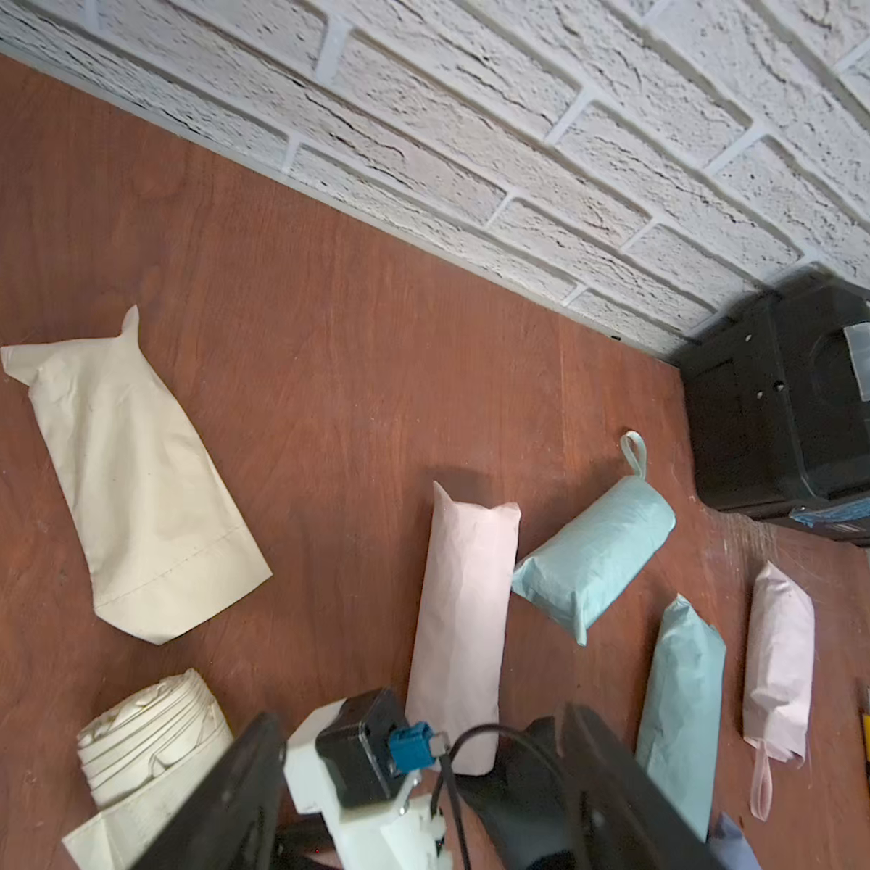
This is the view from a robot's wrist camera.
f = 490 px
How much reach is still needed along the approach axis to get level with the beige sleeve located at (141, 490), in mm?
163 millimeters
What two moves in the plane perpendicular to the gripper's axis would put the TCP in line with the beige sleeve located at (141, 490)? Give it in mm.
154 millimeters left, then 50 millimeters down
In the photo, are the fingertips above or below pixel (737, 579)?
below
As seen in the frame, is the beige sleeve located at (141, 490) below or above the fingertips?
above
